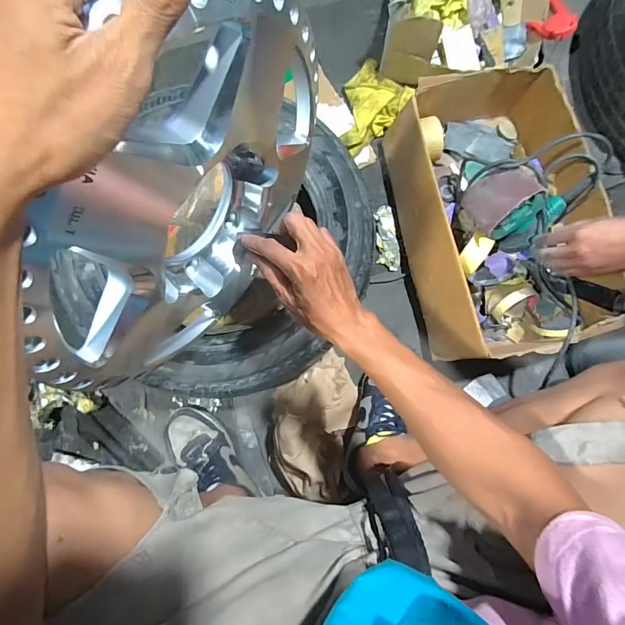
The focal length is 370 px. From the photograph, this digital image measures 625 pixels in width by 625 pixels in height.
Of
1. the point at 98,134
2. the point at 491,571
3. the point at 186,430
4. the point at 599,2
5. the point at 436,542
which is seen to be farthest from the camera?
the point at 599,2

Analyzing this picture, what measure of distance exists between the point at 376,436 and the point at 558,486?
313mm

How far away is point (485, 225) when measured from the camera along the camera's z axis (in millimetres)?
625

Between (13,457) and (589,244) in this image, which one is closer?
(13,457)

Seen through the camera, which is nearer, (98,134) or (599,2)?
(98,134)

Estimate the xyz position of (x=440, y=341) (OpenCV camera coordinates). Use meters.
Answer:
(0.231, 0.053, 0.675)

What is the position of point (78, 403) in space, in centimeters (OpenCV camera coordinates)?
(-43.4, 16.8, 68.6)

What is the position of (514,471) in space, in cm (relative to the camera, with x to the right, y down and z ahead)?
(17.5, 13.8, 32.6)

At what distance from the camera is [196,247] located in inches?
16.05

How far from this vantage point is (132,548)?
0.882 ft

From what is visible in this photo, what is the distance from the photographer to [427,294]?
2.275ft

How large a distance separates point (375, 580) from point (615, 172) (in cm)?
90.2

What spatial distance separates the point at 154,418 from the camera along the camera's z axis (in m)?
0.712

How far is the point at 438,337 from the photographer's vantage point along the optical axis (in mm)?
678

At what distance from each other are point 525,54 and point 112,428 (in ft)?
3.704

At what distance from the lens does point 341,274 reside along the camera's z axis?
415mm

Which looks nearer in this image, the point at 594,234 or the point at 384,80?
the point at 594,234

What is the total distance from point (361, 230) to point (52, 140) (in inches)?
20.29

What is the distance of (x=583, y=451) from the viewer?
375 mm

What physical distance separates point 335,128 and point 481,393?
603 millimetres

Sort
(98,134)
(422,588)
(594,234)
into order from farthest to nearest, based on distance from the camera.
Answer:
(594,234) → (422,588) → (98,134)

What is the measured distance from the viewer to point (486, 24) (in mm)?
760

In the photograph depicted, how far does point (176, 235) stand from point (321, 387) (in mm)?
342
